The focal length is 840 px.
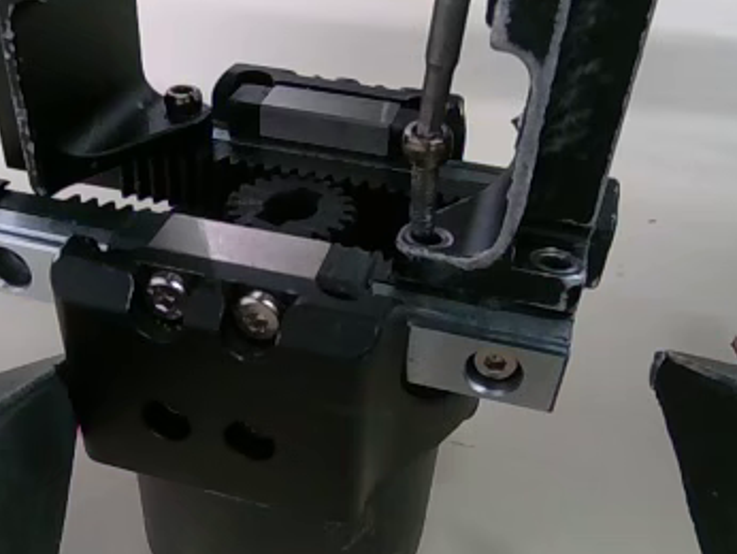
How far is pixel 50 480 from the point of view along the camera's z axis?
0.087m

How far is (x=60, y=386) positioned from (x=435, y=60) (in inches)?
2.08

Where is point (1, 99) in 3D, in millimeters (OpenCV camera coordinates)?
(-40, -20, 91)

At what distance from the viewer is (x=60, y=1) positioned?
91 mm

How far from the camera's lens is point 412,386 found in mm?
93

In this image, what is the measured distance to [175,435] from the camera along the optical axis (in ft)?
0.302

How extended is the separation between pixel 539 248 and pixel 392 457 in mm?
28

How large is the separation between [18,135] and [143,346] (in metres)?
0.029

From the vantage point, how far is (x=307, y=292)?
82 mm

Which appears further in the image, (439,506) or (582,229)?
(439,506)

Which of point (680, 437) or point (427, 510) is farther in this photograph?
point (427, 510)

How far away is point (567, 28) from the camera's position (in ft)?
0.247

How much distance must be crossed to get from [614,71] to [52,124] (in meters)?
0.061

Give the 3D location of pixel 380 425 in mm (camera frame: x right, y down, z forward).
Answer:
(1, 16, 88)

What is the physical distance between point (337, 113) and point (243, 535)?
58 mm

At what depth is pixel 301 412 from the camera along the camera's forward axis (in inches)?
3.33

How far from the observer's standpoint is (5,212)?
9.7cm

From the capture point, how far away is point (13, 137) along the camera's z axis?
0.094m

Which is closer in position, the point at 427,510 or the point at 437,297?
the point at 437,297

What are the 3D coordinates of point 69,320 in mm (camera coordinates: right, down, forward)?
(-32, 5, 87)

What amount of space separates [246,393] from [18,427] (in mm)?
22
